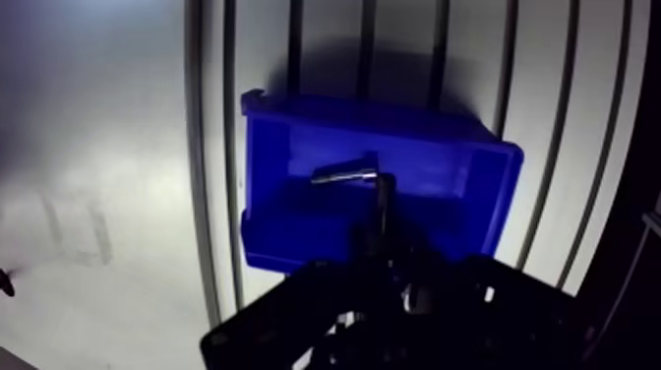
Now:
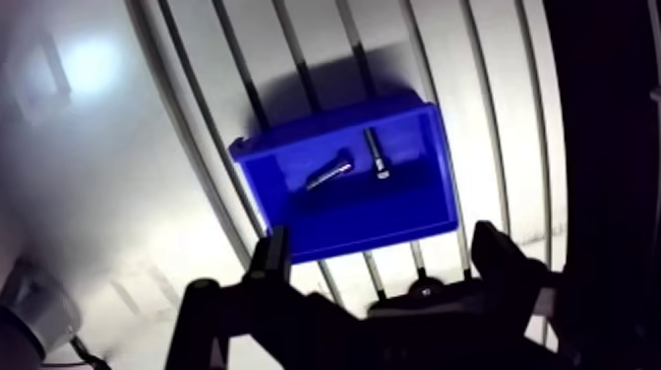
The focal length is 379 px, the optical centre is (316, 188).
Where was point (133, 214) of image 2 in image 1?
[95, 130]
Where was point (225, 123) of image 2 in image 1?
[248, 66]
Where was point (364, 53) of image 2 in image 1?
[445, 57]
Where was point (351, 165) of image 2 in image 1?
[377, 176]
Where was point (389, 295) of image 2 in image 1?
hidden
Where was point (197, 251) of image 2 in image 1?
[150, 202]
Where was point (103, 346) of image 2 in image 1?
[13, 263]
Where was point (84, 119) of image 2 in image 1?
out of view
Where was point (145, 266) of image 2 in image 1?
[86, 195]
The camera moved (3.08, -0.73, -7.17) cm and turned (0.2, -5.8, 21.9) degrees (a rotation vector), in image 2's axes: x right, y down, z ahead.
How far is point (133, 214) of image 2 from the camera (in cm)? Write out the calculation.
In image 1: (95, 130)
Lens distortion: too large to triangulate
Depth by eye ≈ 38.9 cm
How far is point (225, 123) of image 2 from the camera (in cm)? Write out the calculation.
In image 1: (248, 66)
Lens distortion: too large to triangulate
Depth by eye ≈ 34.3 cm
